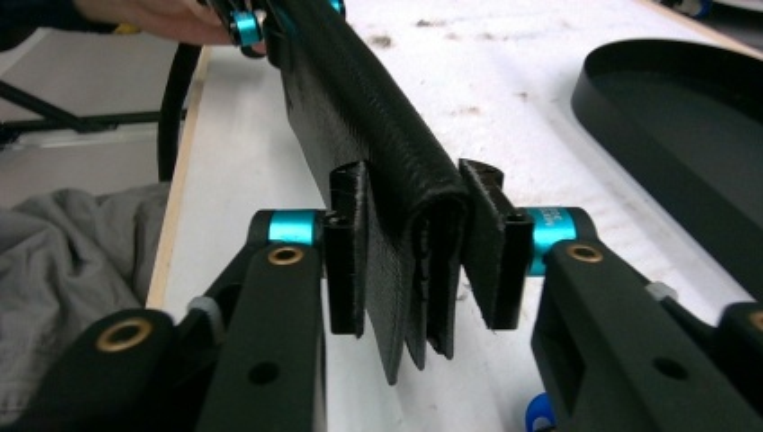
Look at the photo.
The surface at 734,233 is 2 cm above the tabletop.
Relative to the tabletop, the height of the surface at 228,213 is 0 cm.
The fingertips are 7 cm off the tabletop.
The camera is 16 cm above the tabletop.
